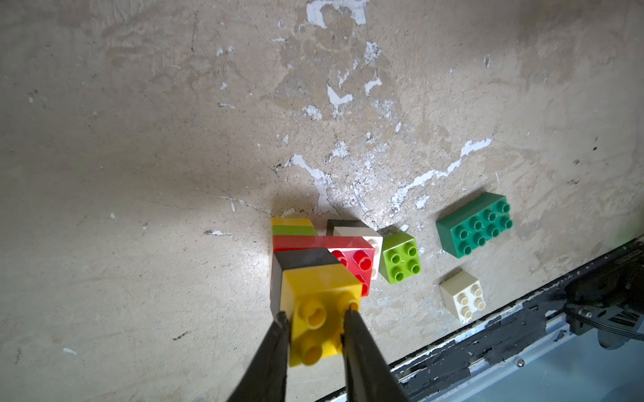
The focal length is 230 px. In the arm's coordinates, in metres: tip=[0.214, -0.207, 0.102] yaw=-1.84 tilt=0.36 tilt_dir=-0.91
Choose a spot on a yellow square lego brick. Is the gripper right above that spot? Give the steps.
Yellow square lego brick: pixel (320, 290)
Where the gripper would land: (319, 324)
Error right in the image ≈ 0.000 m
Error up in the image ≈ 0.016 m
Image right, in the arm's axes = (cos(yaw), sin(yaw)) = (cos(-1.84), sin(-1.84)) = (-0.266, -0.964)
Image up, in the arm's axes = (-sin(yaw), cos(yaw)) = (0.964, -0.266)
Move = error right × image right + error up × image up = 0.000 × (-0.266, -0.964) + 0.016 × (0.964, -0.266) = (0.015, -0.004) m
New position = tip + move = (0.214, -0.207) + (0.015, -0.004) = (0.229, -0.211) m
Distance to move = √(0.015² + (-0.004)²) = 0.016 m
Lined up (within 0.02 m)? 0.016 < 0.02, so yes
